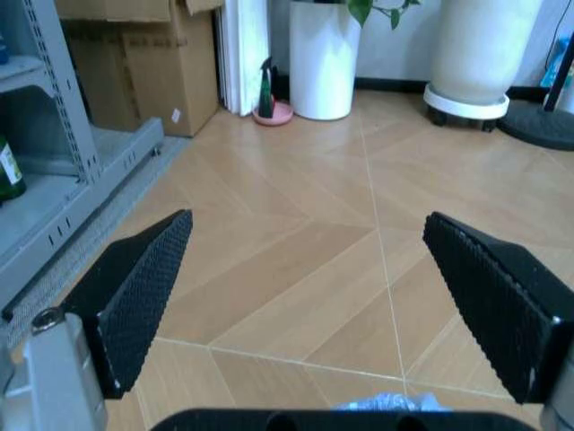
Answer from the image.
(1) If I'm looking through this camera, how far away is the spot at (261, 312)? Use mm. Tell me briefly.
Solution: The spot at (261, 312) sits about 679mm away.
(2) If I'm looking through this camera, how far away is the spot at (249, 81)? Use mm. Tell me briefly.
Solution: The spot at (249, 81) sits about 1511mm away.
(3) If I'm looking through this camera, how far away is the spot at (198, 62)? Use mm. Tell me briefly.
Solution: The spot at (198, 62) sits about 1353mm away.
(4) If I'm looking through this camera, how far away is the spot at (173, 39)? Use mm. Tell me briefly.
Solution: The spot at (173, 39) sits about 1180mm away.
